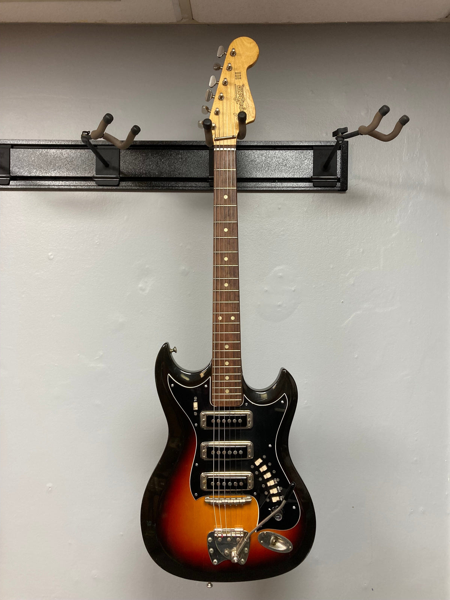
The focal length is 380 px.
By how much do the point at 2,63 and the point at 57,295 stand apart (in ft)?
2.26

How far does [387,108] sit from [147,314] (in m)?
0.78

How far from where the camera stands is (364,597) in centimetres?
107

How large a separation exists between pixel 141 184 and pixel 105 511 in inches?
36.7

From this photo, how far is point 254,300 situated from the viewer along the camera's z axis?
1.09m

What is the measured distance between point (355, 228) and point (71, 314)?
86 cm

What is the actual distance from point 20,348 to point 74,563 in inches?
24.6

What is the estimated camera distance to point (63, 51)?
1096 mm

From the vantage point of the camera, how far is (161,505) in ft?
2.83

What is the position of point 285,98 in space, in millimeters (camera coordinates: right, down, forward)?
(174, -582, 1095)

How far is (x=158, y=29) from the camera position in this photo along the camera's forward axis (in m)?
1.09

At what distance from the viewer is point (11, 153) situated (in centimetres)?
107

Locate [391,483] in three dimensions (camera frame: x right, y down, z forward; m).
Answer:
(0.48, 0.52, 1.08)

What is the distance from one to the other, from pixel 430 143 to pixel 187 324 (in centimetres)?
88

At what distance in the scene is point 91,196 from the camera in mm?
1093

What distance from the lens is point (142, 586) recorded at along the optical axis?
3.49 feet

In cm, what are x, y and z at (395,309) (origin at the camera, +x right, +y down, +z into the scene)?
(49, 3, 109)

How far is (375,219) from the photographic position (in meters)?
1.09
